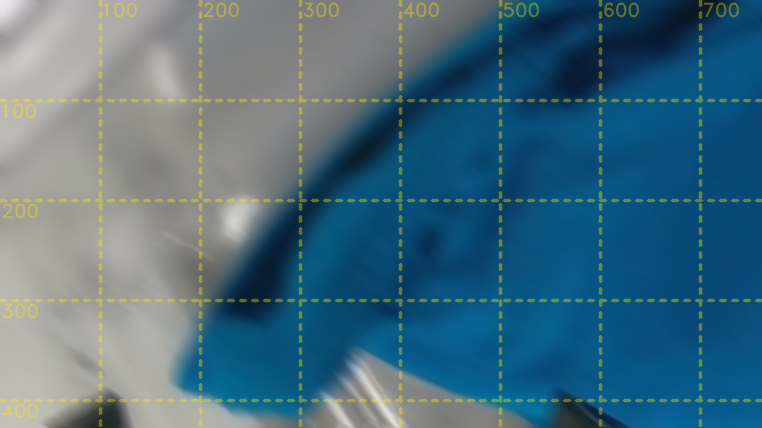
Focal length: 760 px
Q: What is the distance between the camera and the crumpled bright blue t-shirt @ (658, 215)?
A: 17.2 cm
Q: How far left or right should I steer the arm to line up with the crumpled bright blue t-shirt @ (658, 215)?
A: 7.4 cm to the right
